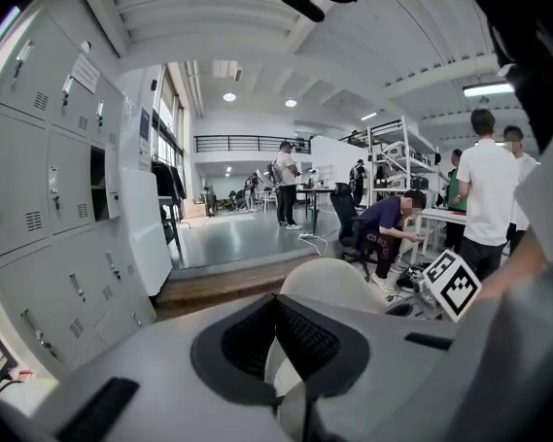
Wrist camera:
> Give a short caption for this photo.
People working in a busy workshop
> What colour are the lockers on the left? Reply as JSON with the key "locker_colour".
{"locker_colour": "grey"}
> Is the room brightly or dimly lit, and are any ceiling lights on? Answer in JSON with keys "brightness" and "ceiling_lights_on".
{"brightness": "bright", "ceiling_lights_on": true}
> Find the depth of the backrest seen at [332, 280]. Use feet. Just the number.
1.4
